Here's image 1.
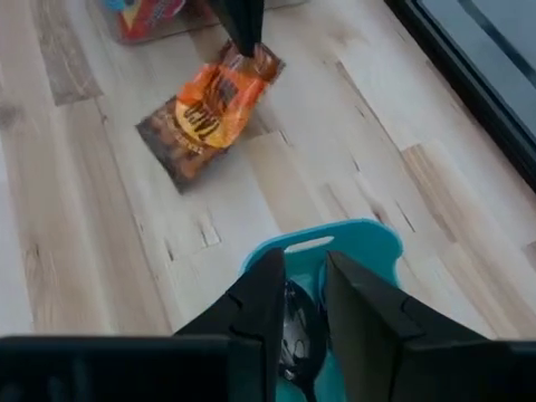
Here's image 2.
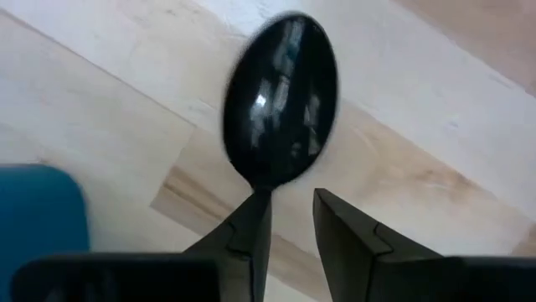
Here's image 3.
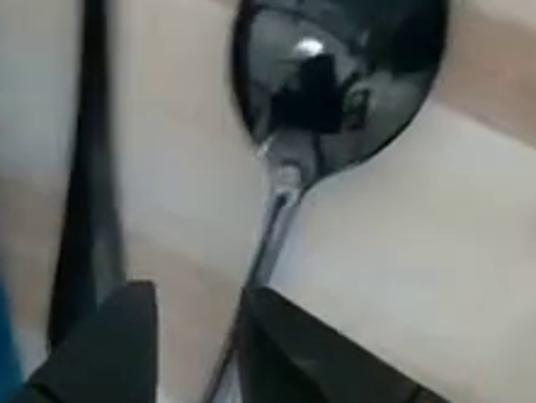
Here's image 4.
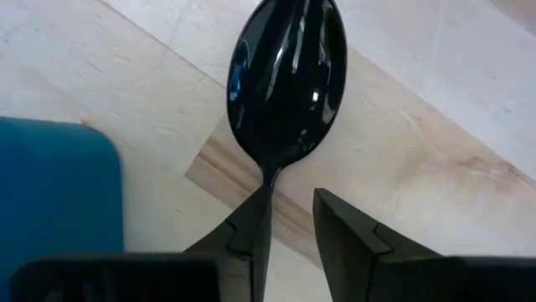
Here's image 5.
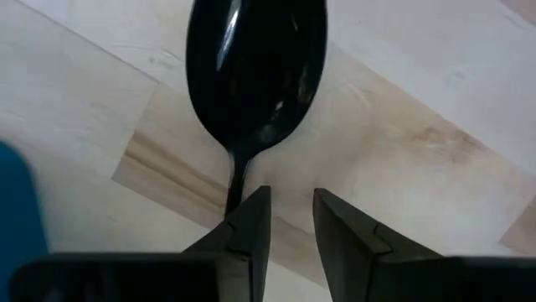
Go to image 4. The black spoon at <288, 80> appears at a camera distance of 10.1 centimetres.
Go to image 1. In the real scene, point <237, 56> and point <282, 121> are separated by 7.7 centimetres, point to point.
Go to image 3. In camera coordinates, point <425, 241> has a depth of 17.3 centimetres.
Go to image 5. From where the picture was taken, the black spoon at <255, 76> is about 9.3 centimetres away.
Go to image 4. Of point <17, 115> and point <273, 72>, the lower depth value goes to point <273, 72>.
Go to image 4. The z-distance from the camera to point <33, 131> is 8.4 centimetres.
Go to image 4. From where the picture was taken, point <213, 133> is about 12.1 centimetres away.
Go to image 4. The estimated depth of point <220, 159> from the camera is 12.2 centimetres.
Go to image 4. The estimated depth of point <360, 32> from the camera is 11.1 centimetres.
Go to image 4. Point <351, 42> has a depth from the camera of 11.2 centimetres.
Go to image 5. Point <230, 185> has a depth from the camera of 10.9 centimetres.
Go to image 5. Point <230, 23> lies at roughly 8.9 centimetres from the camera.
